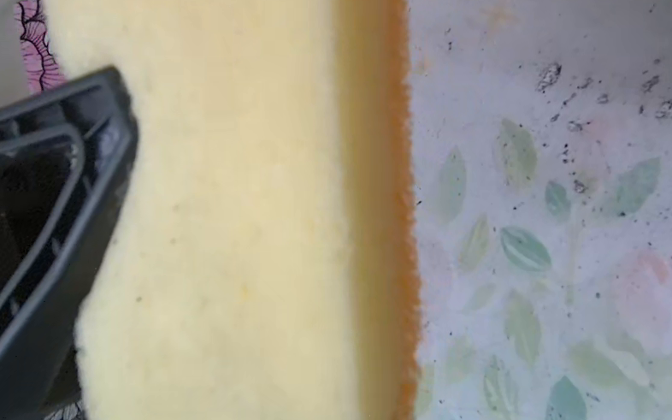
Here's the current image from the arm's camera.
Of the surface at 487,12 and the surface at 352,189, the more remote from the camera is the surface at 487,12.
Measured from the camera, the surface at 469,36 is 38 centimetres away.
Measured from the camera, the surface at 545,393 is 31 centimetres away.
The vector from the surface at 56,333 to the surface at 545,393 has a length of 26 centimetres.
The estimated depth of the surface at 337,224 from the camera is 8 centimetres.
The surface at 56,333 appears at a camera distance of 12 centimetres.
